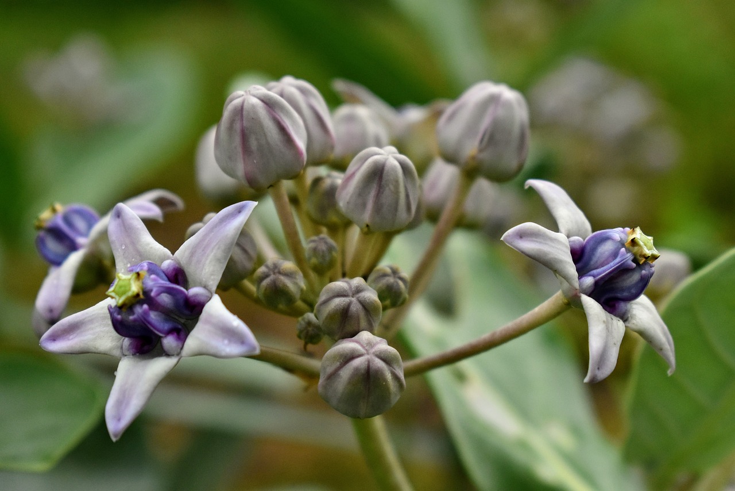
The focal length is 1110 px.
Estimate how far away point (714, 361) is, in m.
0.227
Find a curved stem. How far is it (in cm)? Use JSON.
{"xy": [491, 337], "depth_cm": 19.2}
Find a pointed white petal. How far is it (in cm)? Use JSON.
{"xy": [213, 246], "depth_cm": 17.8}
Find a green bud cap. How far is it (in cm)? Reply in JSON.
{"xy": [379, 190], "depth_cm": 19.3}
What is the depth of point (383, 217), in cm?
19.5
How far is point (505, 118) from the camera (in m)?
0.211
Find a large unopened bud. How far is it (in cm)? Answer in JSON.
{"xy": [260, 138], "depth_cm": 19.3}
